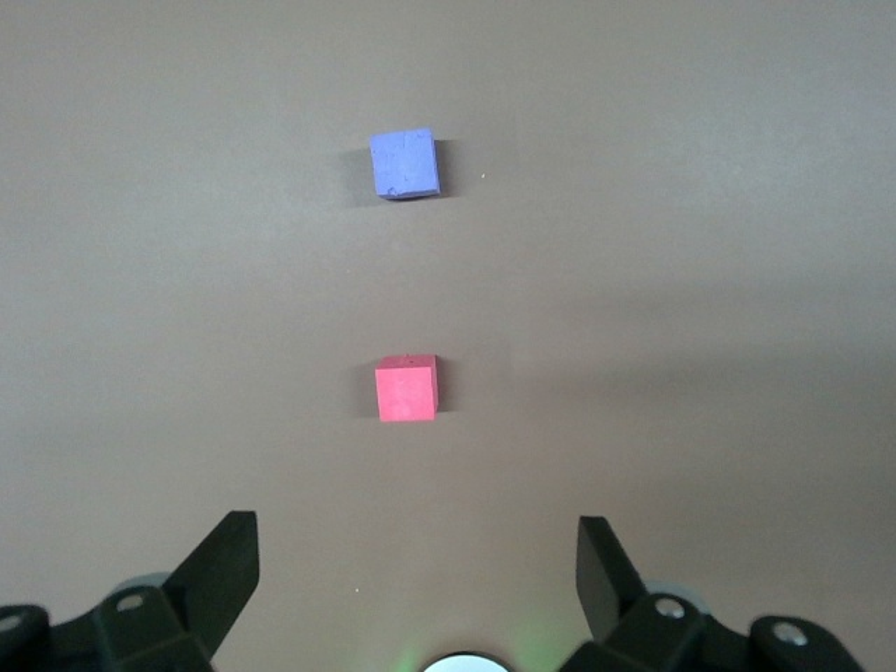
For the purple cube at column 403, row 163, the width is 65 mm.
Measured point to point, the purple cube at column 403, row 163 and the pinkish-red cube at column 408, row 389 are 230 mm apart.
